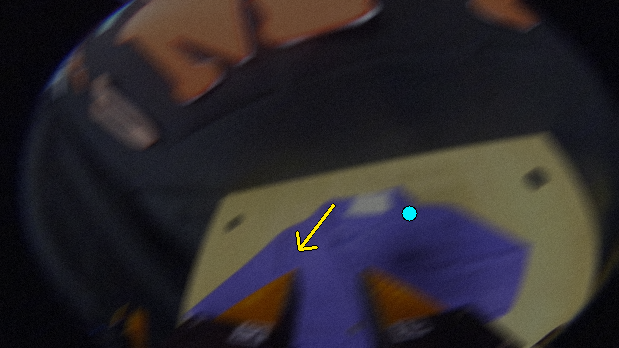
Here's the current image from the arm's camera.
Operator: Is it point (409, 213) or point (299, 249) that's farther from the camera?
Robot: Point (299, 249).
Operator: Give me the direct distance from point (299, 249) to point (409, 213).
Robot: 0.251 m.
